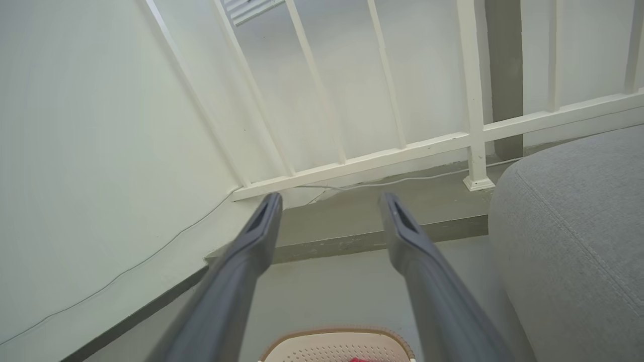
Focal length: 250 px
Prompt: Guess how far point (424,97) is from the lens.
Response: ~901 millimetres

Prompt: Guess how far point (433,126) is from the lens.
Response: ~946 millimetres

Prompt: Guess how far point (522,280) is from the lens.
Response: ~350 millimetres

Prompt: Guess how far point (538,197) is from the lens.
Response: ~330 millimetres

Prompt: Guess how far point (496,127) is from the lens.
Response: ~671 millimetres

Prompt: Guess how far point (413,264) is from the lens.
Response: ~76 millimetres

